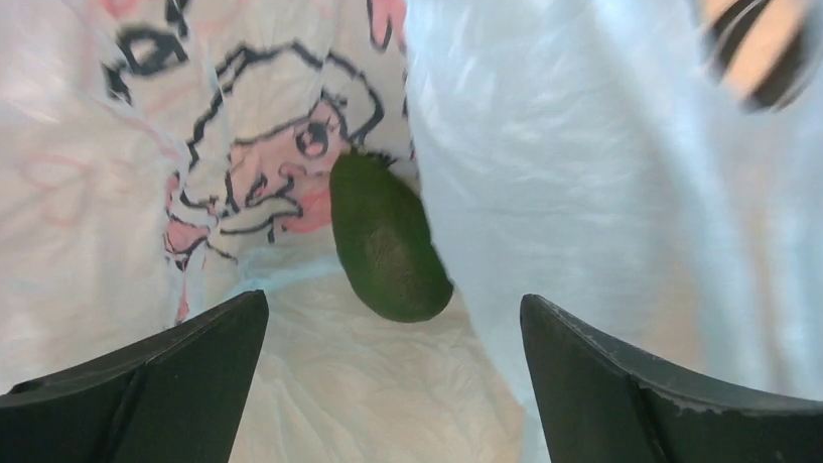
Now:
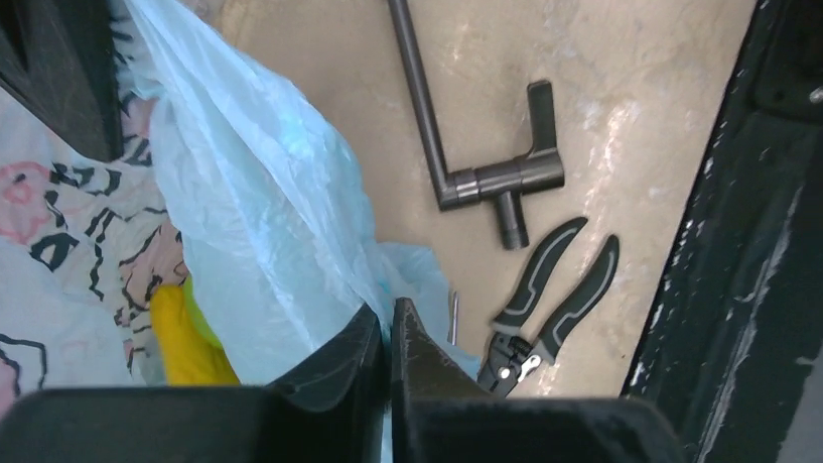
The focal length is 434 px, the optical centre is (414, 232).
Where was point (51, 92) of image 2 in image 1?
moved
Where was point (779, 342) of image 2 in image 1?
out of view
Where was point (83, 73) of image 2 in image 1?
moved
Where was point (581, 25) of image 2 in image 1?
out of view
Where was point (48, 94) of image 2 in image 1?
moved
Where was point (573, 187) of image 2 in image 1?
out of view
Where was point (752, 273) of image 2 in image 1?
out of view
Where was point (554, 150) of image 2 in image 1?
out of view
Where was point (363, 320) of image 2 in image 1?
on the gripper
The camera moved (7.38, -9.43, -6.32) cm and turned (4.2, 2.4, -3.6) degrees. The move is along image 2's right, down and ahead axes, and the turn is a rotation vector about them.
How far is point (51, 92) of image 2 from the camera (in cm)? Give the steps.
In image 1: it moved, so can't triangulate
Depth by eye ≈ 14.2 cm
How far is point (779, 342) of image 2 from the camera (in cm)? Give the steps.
In image 1: out of view, so can't triangulate
Depth by eye ≈ 30.3 cm
